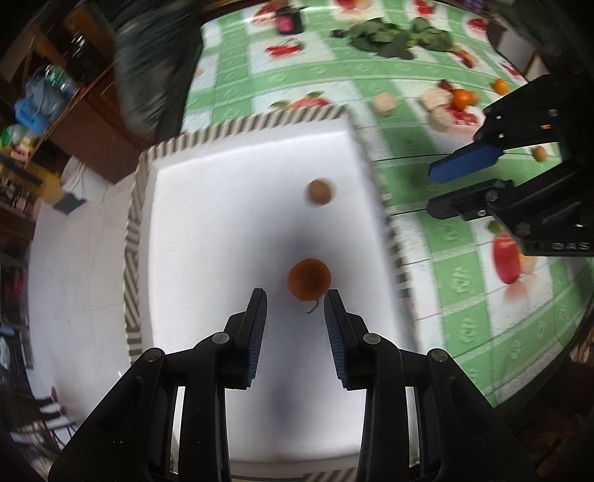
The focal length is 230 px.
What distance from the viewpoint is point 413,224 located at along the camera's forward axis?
0.19 m

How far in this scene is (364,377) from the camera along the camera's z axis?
2.67 inches

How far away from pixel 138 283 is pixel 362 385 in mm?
202

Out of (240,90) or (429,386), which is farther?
(240,90)

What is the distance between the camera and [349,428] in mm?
143

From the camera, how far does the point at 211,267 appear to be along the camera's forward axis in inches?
7.59

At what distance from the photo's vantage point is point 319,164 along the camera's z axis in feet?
0.69

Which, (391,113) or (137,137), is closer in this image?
(391,113)

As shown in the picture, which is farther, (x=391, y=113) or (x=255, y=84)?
(x=255, y=84)

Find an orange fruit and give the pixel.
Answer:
(309,278)

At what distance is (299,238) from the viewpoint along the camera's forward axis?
0.633ft

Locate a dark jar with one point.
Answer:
[289, 20]

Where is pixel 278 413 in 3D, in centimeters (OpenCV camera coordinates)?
(-1.3, 14.4, 15.4)

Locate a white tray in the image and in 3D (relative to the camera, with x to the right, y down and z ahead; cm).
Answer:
(185, 222), at (-10.7, -2.0, 20.7)

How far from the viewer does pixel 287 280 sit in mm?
184

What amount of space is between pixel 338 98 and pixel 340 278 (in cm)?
21.6

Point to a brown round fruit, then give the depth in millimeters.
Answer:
(320, 191), 184 millimeters

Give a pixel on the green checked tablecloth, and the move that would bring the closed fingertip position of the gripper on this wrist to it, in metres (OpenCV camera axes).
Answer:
(463, 281), offset (0.156, 0.001, 0.036)

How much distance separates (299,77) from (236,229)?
0.773 feet

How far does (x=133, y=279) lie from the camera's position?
16.9 cm

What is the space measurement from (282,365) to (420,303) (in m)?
0.13

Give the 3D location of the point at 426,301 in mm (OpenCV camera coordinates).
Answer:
(113, 51, 169)
